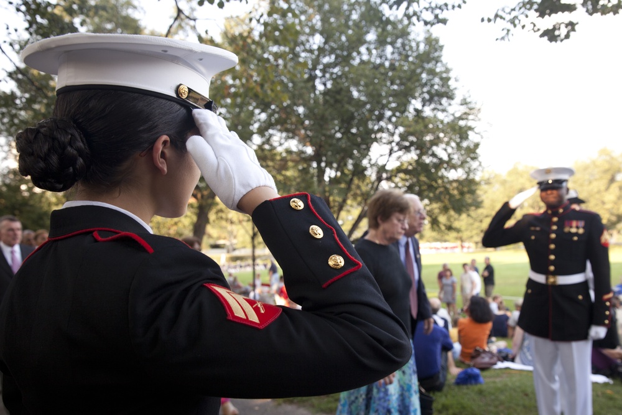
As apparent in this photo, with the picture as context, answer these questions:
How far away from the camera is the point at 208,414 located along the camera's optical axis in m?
1.08

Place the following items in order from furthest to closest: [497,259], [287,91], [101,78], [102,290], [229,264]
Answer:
[497,259] → [229,264] → [287,91] → [101,78] → [102,290]

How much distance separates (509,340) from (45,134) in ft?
37.9

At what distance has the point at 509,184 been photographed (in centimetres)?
6594

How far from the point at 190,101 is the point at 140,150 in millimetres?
172

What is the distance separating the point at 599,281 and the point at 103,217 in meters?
4.53

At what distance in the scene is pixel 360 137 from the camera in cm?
1451

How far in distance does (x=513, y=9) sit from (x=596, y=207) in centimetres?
6525

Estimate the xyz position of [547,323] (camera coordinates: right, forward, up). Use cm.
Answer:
(224, 455, -110)

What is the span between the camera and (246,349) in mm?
869

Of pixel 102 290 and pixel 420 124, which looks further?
pixel 420 124

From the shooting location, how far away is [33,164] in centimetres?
105

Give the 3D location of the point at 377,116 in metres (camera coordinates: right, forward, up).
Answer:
(2.04, 14.78, 2.79)

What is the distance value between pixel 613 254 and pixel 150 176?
63.8 metres

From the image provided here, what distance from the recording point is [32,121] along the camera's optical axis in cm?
624

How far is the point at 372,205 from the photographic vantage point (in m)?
4.16

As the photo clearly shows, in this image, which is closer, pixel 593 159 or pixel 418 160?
pixel 418 160

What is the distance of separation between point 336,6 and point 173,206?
15.7 meters

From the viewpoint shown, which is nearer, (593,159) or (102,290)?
(102,290)

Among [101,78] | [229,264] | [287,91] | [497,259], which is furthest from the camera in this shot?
[497,259]

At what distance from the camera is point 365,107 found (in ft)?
47.3

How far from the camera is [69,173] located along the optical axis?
106 cm

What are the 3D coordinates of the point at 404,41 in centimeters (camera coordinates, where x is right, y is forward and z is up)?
(305, 1564, 540)
